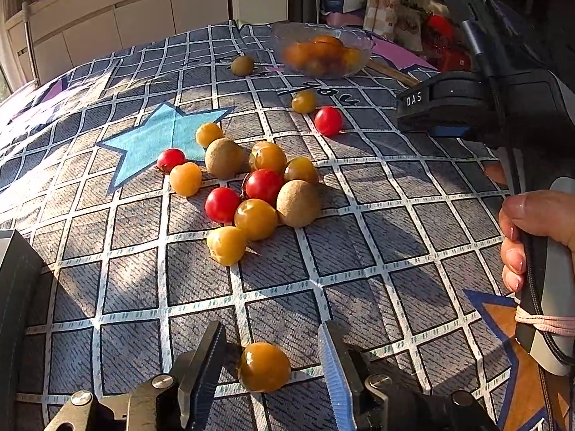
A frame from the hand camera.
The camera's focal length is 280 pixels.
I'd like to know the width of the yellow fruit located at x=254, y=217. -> 2cm
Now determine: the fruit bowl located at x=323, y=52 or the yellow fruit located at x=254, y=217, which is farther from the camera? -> the fruit bowl
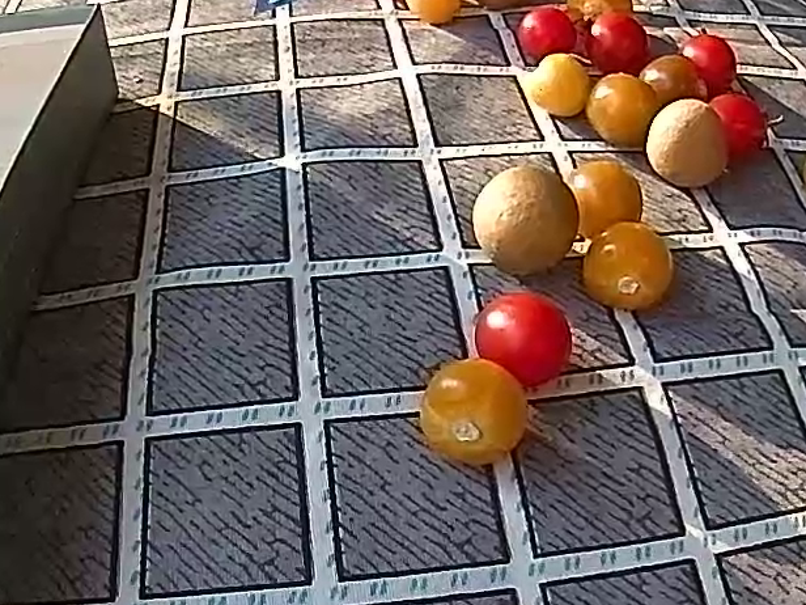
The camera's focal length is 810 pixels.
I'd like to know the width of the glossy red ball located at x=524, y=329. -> 2cm
